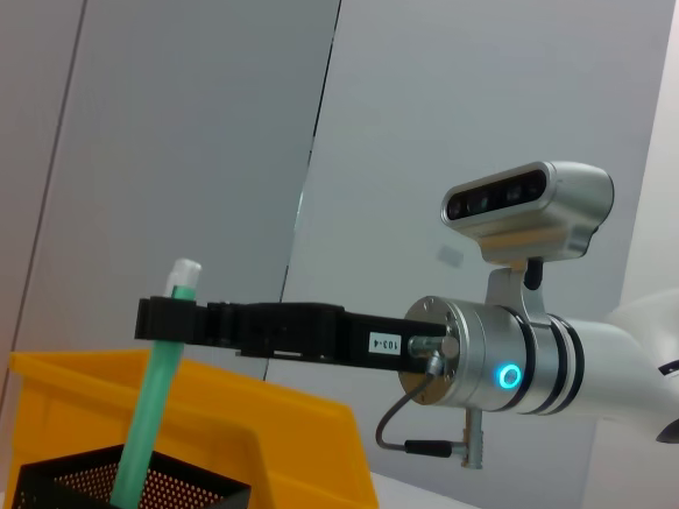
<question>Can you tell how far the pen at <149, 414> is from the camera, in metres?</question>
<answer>around 0.300 m</answer>
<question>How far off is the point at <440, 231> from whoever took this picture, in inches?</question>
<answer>around 34.6 in</answer>
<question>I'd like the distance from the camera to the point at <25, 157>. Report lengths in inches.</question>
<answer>around 19.8 in</answer>
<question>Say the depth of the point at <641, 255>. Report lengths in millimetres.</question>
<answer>around 2412 mm</answer>
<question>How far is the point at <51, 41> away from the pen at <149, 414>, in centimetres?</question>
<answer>around 32.8 cm</answer>
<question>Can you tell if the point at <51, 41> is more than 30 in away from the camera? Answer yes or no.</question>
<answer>no</answer>
